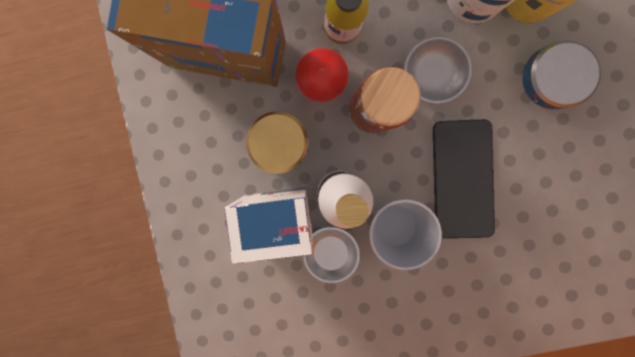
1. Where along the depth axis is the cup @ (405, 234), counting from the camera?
27.7in
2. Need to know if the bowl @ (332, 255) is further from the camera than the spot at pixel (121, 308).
no
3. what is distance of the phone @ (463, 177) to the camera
27.4in
